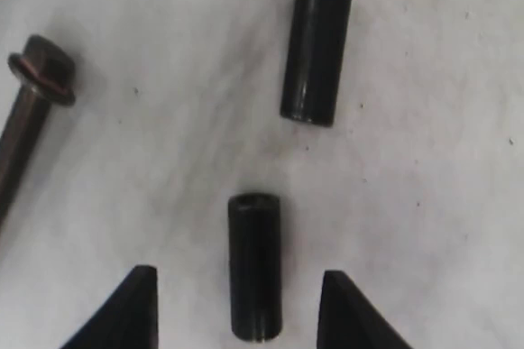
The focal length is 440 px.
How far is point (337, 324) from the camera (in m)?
0.10
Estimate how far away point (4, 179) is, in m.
0.13
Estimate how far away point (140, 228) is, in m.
0.15
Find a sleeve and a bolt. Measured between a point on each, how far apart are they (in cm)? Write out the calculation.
Sleeve: pixel (253, 264), depth ≈ 13.9 cm
Bolt: pixel (10, 165), depth ≈ 13.3 cm
Gap across the image ≈ 7.9 cm
Depth gap = 13.9 - 13.3 = 0.6 cm
Total distance = √(gap across the image² + depth gap²) = √(7.9² + 0.6²) = 7.9 cm
